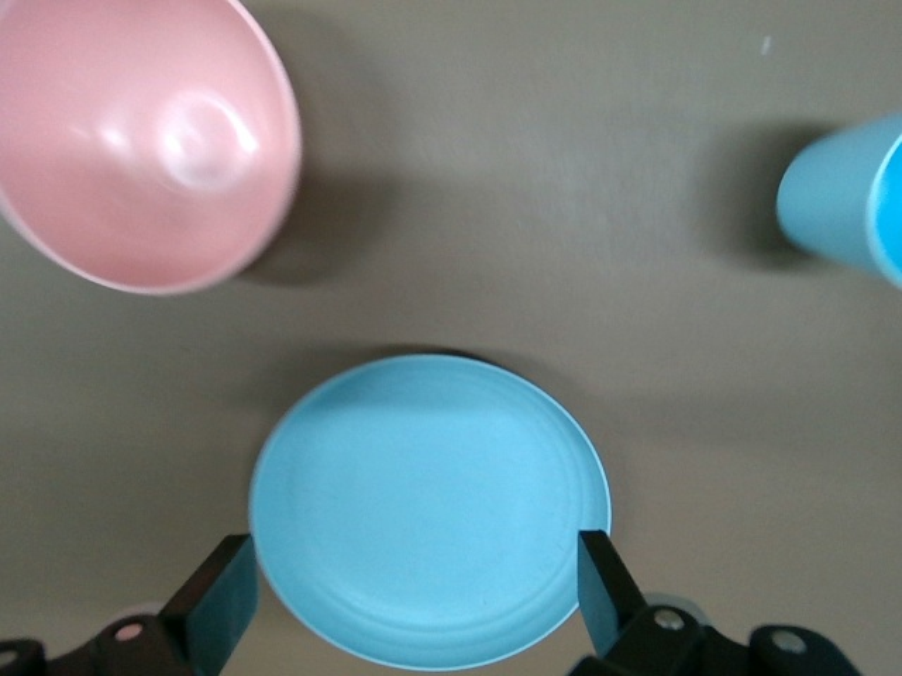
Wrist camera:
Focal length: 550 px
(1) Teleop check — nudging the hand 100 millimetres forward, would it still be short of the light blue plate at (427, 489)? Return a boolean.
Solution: true
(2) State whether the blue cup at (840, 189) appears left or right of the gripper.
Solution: right
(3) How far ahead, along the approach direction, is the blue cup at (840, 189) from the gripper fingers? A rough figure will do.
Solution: around 7 centimetres
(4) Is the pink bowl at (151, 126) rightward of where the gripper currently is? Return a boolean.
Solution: false
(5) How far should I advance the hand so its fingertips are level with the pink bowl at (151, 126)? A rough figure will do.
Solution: around 12 centimetres
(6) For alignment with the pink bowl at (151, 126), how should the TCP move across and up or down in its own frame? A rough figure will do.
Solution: 14 centimetres left, 15 centimetres up
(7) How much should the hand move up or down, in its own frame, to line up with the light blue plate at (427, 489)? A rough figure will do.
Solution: 5 centimetres down
